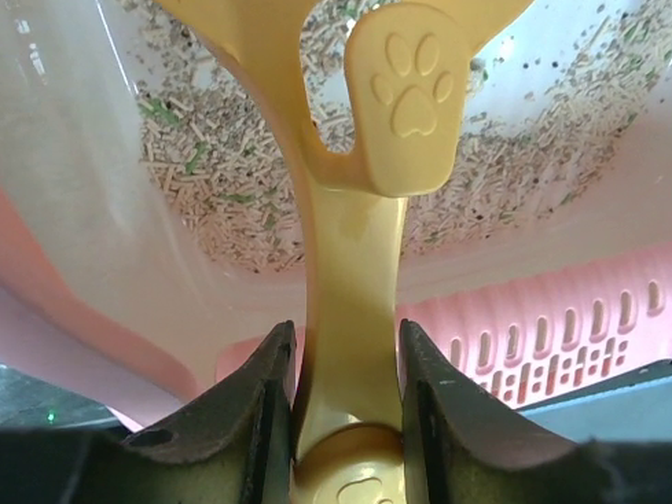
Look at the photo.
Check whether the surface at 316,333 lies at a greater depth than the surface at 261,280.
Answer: No.
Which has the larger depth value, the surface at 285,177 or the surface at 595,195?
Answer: The surface at 595,195.
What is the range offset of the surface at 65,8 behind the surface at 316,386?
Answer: 45 millimeters.
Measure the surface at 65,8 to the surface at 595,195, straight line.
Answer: 258 millimeters.
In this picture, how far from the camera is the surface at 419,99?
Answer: 90 millimeters.
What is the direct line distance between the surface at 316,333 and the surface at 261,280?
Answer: 157 millimeters.
